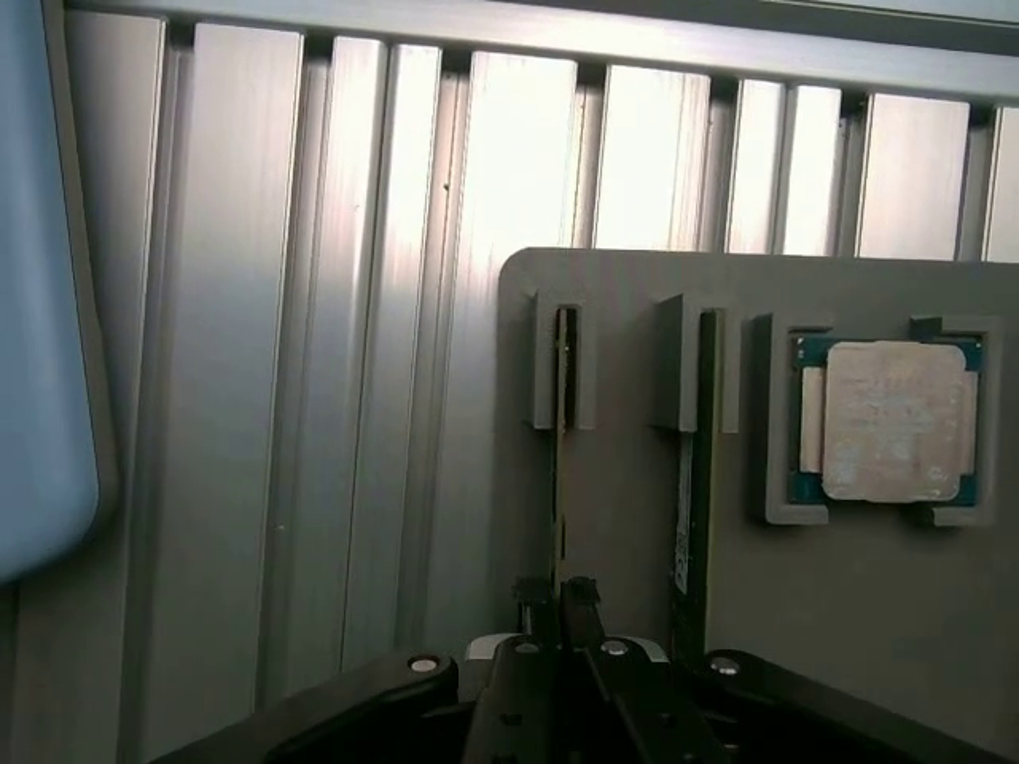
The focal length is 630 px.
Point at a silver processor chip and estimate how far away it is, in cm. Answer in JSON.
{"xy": [894, 393], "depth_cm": 16.8}
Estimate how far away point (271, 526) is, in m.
0.18
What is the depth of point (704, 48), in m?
0.18
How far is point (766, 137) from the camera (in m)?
0.19
